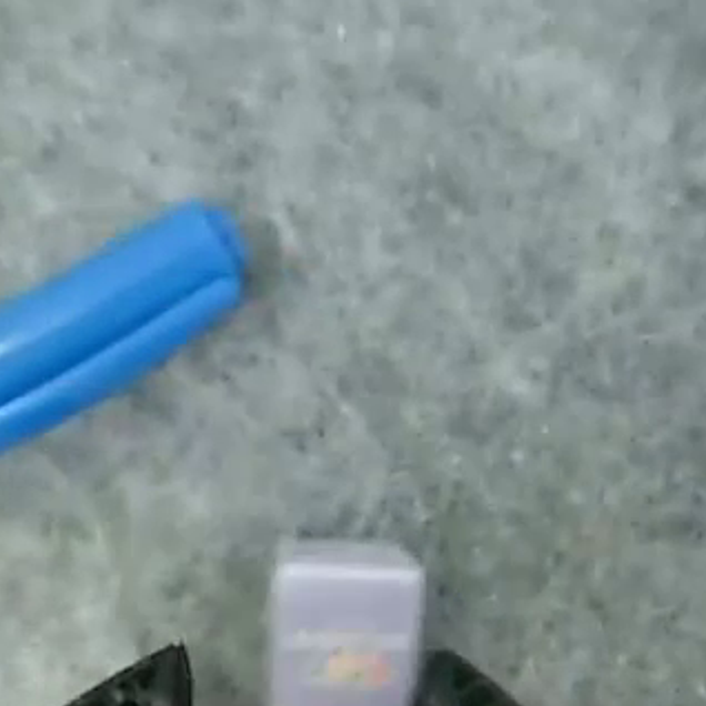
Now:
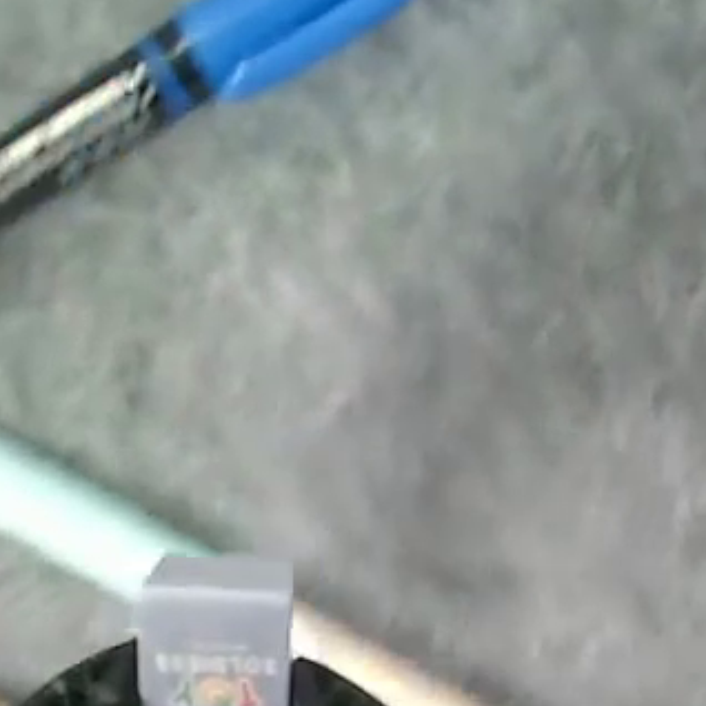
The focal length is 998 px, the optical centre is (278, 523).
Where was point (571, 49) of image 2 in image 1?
[352, 412]
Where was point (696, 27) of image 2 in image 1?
[486, 390]
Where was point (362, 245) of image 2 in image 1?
[127, 620]
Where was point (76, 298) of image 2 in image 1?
out of view
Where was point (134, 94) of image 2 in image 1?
out of view
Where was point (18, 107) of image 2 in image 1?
out of view
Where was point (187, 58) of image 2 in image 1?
out of view
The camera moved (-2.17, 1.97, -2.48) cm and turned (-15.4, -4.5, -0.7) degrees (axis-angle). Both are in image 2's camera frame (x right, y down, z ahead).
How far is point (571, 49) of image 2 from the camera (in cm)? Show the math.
Match in image 1: (352, 412)
Lens distortion: small
Corrected for the turn = (352, 412) rotated by (15.4, 4.5, 0.7) degrees = (443, 124)
Shift in x = 443 - 571 = -128 px
Pixels from centre = 443 - 278 = 165 px
Depth = (focal length * move right - pixels from centre * move ahead) / shift = (998 * (-2.17) - 165 * (-2.48)) / (-128) = (-2165.66 - (-409.2)) / (-128) = -1756.46 / (-128) = 13.7 cm
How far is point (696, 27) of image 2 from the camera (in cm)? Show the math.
Match in image 1: (486, 390)
Lens distortion: small
Corrected for the turn = (486, 390) rotated by (15.4, 4.5, 0.7) degrees = (593, 97)
Shift in x = 593 - 696 = -103 px
Pixels from centre = 593 - 278 = 315 px
Depth = (focal length * move right - pixels from centre * move ahead) / shift = (998 * (-2.17) - 315 * (-2.48)) / (-103) = (-2165.66 - (-781.2)) / (-103) = -1384.46 / (-103) = 13.4 cm
